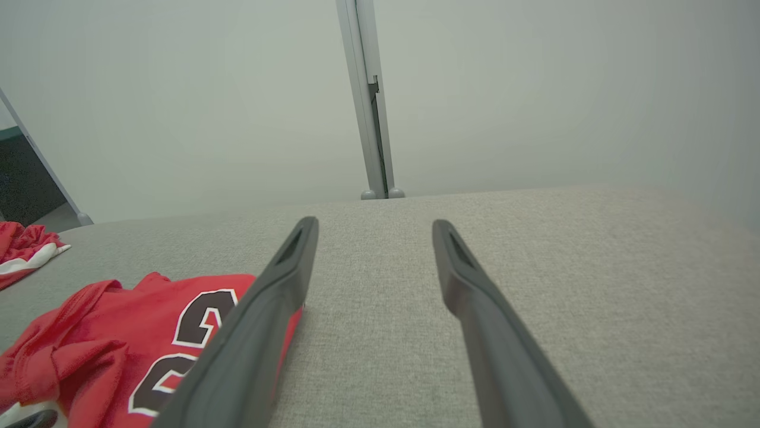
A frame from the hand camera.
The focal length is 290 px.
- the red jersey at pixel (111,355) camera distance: 176 mm.
